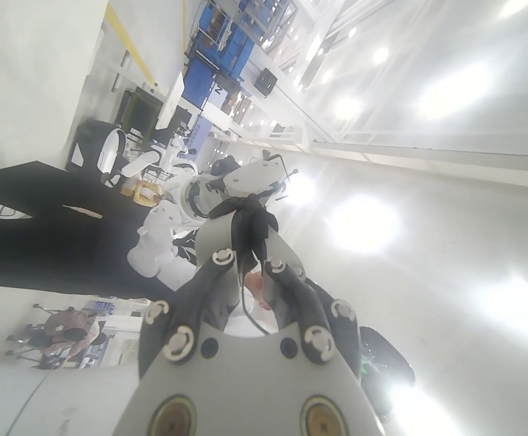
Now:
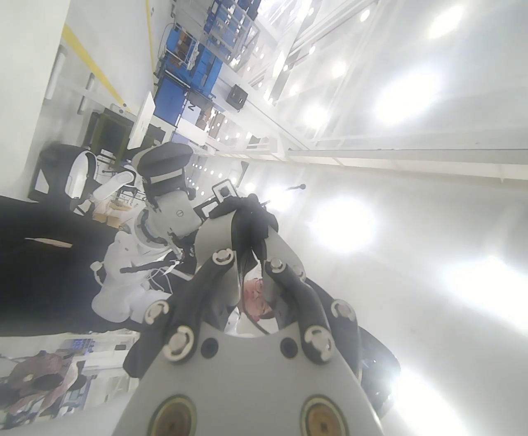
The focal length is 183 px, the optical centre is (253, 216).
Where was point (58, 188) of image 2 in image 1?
[91, 162]
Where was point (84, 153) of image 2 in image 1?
[115, 131]
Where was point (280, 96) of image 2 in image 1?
[311, 83]
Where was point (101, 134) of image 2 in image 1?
[132, 113]
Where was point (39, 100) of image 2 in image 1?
[83, 76]
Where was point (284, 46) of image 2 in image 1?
[322, 27]
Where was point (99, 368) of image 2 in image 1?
[117, 329]
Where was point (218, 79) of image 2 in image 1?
[248, 61]
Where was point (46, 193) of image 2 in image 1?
[81, 166]
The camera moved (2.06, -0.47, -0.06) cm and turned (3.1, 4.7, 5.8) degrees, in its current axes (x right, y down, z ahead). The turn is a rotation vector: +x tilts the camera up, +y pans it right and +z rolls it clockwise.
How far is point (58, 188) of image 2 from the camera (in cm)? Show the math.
In image 1: (91, 162)
Lens distortion: small
Corrected for the turn = (91, 162) rotated by (-3.1, -4.7, -5.8) degrees = (60, 187)
Parallax in x = 60 − 58 = 2 px, too small to triangulate
Depth ≈ 191.3 cm
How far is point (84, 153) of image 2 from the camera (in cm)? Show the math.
In image 1: (115, 131)
Lens distortion: small
Corrected for the turn = (115, 131) rotated by (-3.1, -4.7, -5.8) degrees = (85, 153)
Parallax in x = 85 − 84 = 1 px, too small to triangulate
Depth ≈ 201.6 cm
